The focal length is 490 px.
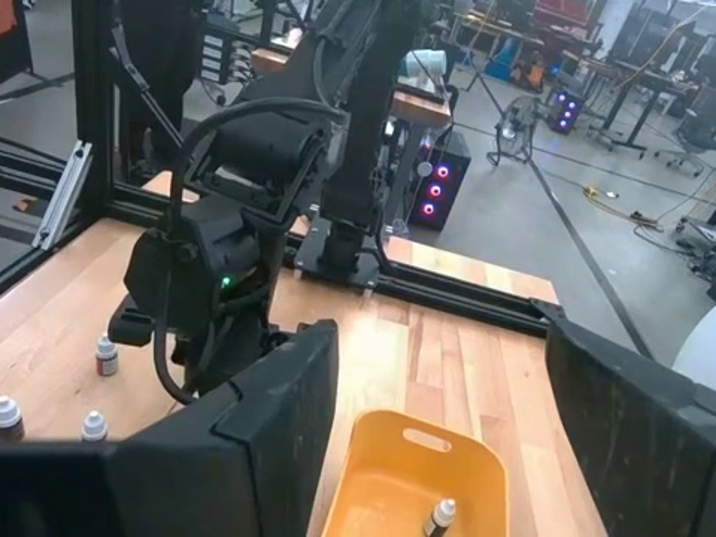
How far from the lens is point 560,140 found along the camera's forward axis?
5047mm

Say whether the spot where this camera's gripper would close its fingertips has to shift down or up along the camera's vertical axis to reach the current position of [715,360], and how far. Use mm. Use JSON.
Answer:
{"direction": "down", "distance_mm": 28}

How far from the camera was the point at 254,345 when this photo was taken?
14.39 inches

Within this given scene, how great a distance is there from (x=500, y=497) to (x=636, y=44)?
5.43 metres

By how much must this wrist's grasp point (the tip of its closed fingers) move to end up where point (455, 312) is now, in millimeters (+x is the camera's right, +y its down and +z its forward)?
(136, 51, 640)

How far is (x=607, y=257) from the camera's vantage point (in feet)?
10.96

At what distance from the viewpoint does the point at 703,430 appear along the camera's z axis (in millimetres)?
57

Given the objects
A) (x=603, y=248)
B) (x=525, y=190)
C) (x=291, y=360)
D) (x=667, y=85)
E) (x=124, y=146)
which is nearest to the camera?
(x=291, y=360)

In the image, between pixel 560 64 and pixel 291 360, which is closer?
pixel 291 360

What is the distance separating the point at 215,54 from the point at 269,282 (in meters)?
1.81

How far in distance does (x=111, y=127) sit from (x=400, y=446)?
21.81 inches

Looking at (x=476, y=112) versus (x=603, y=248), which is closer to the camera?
(x=603, y=248)

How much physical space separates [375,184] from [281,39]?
158.4cm

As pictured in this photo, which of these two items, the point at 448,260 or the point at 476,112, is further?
the point at 476,112

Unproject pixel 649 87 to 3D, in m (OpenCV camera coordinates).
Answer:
(2.939, -1.826, 4.639)

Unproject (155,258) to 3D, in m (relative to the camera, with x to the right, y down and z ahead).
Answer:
(-0.123, -0.006, 0.302)

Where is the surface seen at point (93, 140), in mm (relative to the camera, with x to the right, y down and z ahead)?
(-355, -172, 667)

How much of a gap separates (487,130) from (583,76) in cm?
132.6

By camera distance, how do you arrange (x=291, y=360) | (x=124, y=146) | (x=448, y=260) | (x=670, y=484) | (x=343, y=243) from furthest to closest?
(x=448, y=260) → (x=124, y=146) → (x=343, y=243) → (x=291, y=360) → (x=670, y=484)

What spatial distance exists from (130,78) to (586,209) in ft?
13.56

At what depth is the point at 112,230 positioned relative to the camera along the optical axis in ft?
2.32

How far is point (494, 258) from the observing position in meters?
2.87

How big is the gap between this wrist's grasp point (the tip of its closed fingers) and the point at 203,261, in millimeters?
215

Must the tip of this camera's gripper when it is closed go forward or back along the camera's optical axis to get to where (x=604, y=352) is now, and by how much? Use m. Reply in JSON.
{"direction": "back", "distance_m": 0.027}

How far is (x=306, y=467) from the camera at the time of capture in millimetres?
85

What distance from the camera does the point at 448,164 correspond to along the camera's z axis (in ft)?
8.91

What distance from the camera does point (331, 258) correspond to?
72.1 cm
